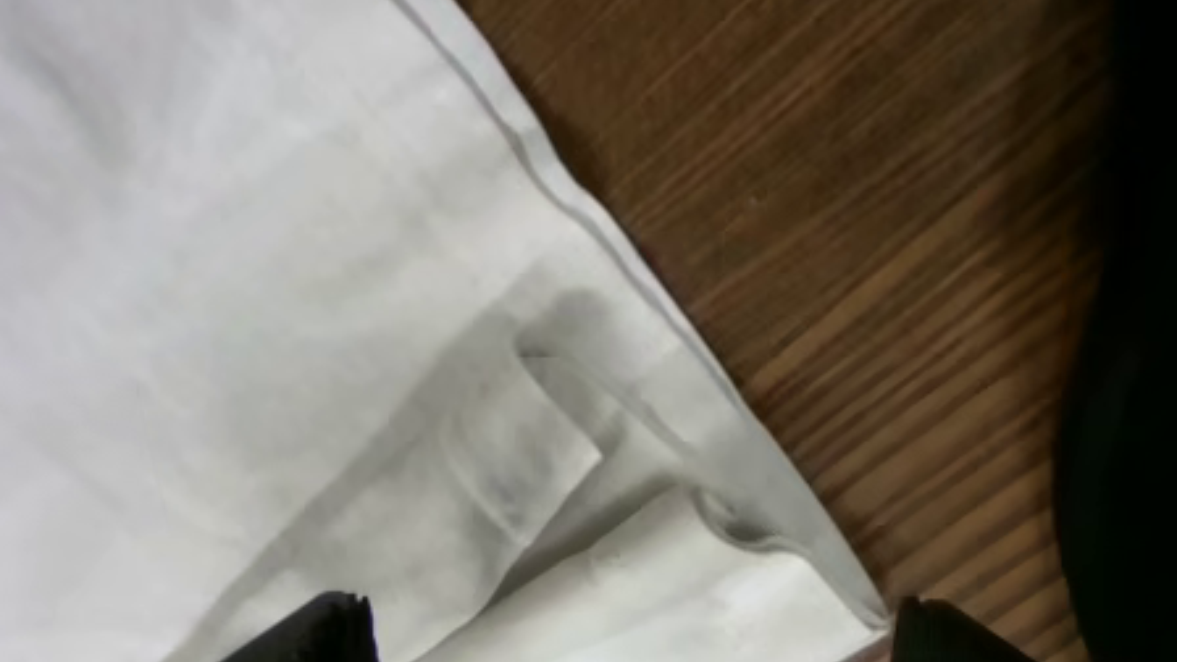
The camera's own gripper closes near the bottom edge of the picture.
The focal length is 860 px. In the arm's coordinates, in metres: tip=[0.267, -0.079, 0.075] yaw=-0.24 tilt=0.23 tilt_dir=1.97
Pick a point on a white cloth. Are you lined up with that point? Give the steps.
White cloth: at (253, 353)
Going straight down, the gripper lands at: (692, 393)
Offset right in the picture: about -0.100 m
Offset up in the picture: about 0.003 m
Picture right, in the arm's axes = (cos(yaw), sin(yaw)) = (cos(-0.24), sin(-0.24)) = (0.971, -0.238)
Picture up, in the arm's axes = (-sin(yaw), cos(yaw)) = (0.238, 0.971)
Move = offset right * picture right + offset up * picture up = -0.100 * (0.971, -0.238) + 0.003 * (0.238, 0.971) = (-0.096, 0.027) m
Goal = tip + move = (0.267, -0.079) + (-0.096, 0.027) = (0.171, -0.052) m
Length of the move = sqrt((-0.096)^2 + 0.027^2) = 0.100 m
Lined up (within 0.02 m)? 0.100 >= 0.02, so no
